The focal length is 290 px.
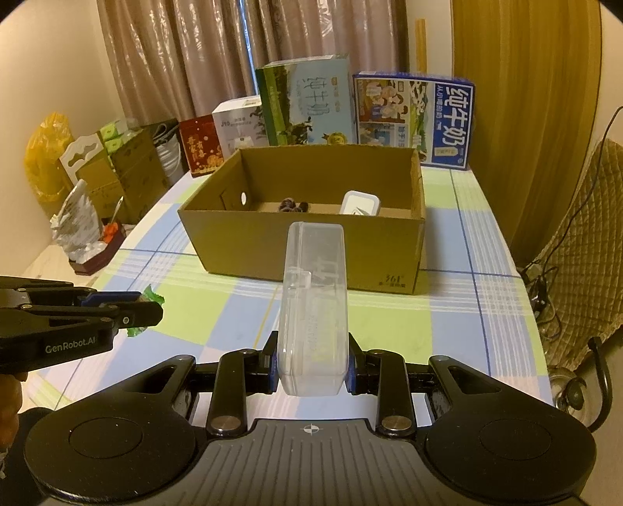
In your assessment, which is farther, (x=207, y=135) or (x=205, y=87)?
(x=205, y=87)

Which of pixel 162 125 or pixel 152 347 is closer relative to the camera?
pixel 152 347

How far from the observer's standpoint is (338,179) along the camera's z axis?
1.732 ft

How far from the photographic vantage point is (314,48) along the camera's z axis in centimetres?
118.6

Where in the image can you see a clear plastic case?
[313, 307]

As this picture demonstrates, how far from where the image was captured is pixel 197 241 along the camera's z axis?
1.409 feet

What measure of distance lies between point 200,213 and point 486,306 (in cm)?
42.5

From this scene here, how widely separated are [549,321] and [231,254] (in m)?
0.879

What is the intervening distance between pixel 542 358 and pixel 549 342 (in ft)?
1.623

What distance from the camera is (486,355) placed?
312 millimetres

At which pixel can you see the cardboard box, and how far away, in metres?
[250, 246], 0.405 metres

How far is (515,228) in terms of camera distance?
81.9 cm

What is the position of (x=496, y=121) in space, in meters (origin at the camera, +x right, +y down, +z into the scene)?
(0.504, -0.403, 0.601)

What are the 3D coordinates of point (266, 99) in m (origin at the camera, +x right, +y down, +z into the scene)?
(-0.102, -0.392, 0.585)

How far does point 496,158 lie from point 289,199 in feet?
2.044

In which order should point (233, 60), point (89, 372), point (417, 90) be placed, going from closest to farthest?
point (89, 372), point (417, 90), point (233, 60)

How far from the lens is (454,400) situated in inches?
2.45

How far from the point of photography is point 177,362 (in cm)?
8.6

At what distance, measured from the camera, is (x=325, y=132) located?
633mm
